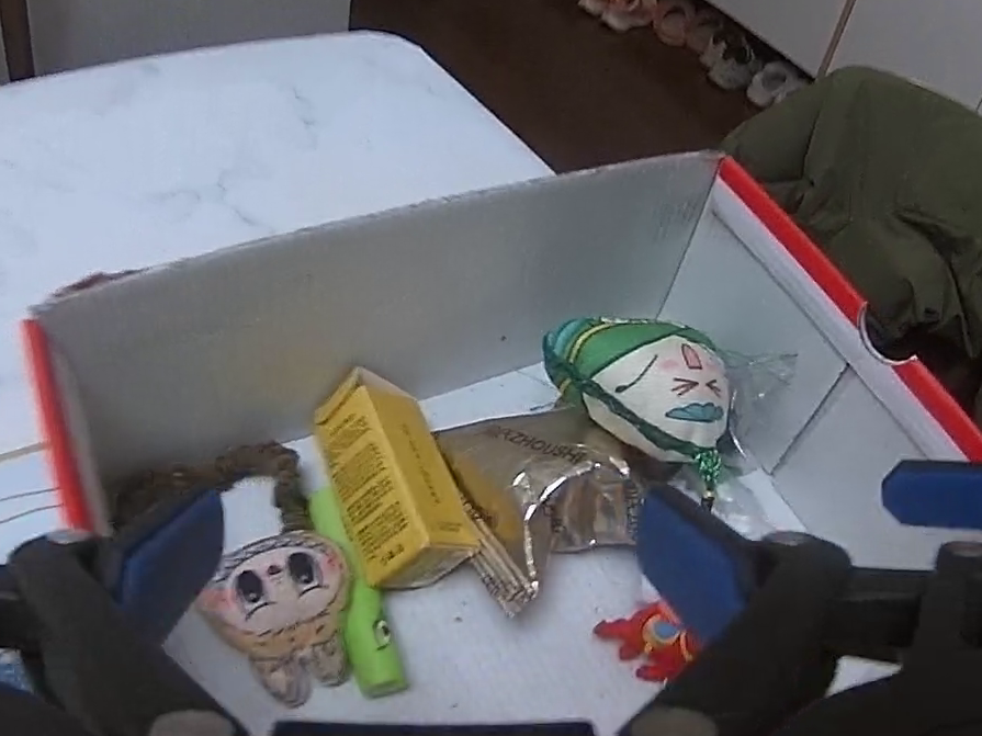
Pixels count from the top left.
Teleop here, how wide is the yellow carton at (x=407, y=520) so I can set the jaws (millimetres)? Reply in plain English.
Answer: Something like 41 millimeters.
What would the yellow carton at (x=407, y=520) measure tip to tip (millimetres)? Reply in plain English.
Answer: That's around 83 millimeters.
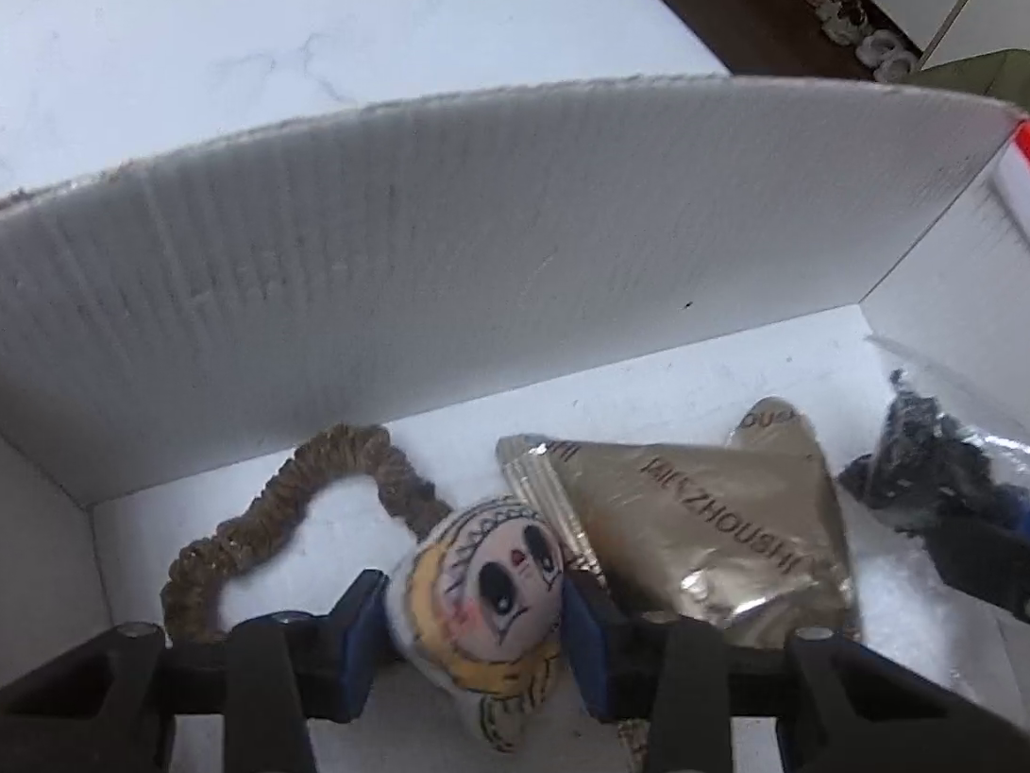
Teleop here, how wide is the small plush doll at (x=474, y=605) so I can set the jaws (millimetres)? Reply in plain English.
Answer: Something like 39 millimeters.
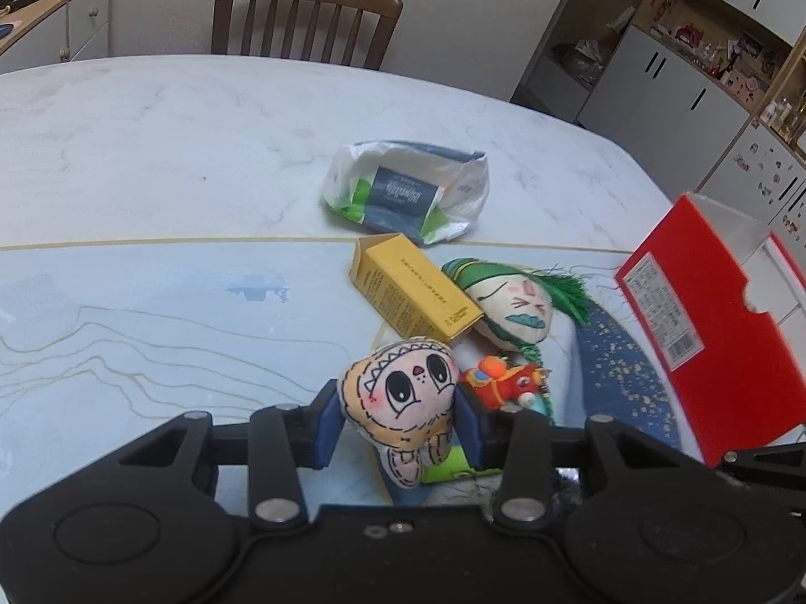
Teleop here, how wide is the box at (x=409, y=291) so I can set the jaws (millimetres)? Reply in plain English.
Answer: Something like 41 millimeters.
